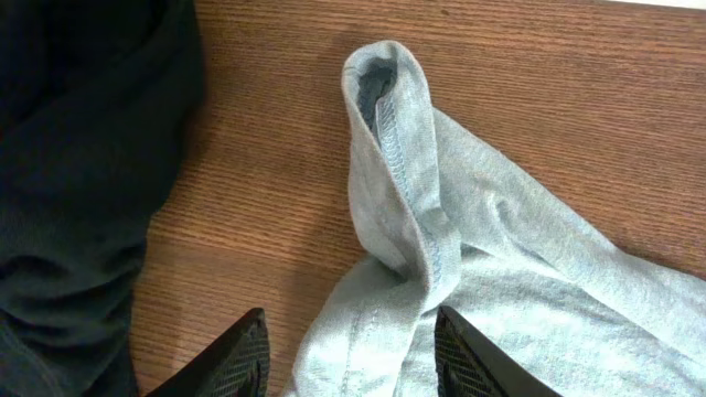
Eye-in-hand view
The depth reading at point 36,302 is 143 mm.
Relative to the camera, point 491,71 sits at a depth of 169 mm.
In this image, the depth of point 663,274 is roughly 149 mm.
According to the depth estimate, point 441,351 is 87 mm from the camera.
